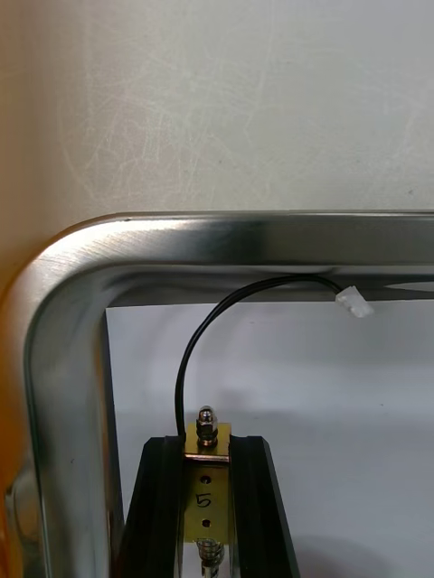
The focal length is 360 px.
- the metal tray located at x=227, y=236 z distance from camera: 3.2 in
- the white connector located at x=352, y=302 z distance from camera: 4.4 in
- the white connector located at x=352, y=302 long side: 0.4 in
